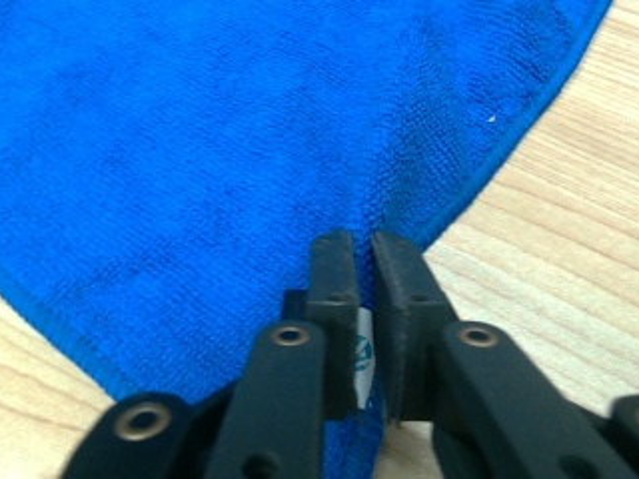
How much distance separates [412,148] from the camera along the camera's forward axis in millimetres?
111

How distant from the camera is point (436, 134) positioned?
0.376ft

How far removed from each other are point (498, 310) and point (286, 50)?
105mm

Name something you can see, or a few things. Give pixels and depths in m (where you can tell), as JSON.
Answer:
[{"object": "small white label", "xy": [362, 362]}, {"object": "towel", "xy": [200, 128], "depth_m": 0.131}]

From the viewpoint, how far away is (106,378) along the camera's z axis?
95 mm

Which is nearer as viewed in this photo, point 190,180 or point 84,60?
point 190,180

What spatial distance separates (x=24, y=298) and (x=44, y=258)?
0.012m

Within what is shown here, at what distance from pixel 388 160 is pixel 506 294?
4.7 centimetres

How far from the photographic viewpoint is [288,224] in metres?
0.108

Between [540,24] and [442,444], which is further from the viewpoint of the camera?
[540,24]

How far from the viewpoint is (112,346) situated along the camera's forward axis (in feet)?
0.320

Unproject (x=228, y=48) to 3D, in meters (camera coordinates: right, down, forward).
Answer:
(-0.032, -0.067, 0.152)

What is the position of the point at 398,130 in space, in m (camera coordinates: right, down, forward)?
(0.020, -0.028, 0.112)

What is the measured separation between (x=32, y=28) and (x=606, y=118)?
207 millimetres

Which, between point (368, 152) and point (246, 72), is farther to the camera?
point (246, 72)

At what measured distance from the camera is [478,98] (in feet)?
0.408

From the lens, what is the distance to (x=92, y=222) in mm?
117

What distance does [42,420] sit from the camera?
110mm
